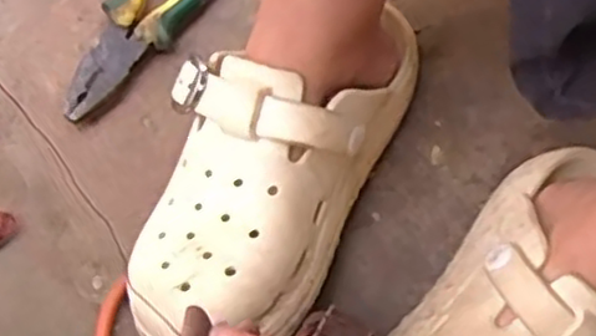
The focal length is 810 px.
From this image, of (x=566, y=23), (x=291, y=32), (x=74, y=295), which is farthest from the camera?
(x=74, y=295)

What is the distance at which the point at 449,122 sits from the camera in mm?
536

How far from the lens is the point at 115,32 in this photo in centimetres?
51.9

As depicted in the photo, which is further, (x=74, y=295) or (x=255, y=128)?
(x=74, y=295)

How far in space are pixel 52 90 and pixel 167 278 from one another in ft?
0.593

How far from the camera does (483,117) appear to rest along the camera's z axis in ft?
1.765

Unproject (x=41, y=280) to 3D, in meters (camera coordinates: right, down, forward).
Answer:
(-0.159, 0.070, 0.490)

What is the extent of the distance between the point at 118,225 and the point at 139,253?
0.075 metres

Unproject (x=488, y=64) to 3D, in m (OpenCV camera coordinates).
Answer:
(0.124, -0.068, 0.546)

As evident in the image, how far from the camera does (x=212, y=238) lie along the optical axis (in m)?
0.423

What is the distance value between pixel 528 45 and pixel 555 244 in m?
0.102

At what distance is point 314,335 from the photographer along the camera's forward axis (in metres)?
0.408

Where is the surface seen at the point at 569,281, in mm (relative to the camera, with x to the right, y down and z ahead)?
(131, 55, 402)

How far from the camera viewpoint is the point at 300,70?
16.61 inches

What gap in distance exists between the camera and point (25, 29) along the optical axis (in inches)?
21.09

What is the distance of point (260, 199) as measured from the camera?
1.393 ft

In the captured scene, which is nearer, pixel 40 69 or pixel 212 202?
pixel 212 202

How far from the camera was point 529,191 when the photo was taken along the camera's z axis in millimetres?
486

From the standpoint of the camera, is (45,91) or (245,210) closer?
(245,210)

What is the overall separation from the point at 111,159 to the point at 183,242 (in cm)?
11.5

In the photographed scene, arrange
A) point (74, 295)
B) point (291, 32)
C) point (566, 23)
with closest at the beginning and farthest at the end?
1. point (566, 23)
2. point (291, 32)
3. point (74, 295)

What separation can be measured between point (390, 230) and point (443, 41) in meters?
0.132

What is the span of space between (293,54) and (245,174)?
0.068 metres
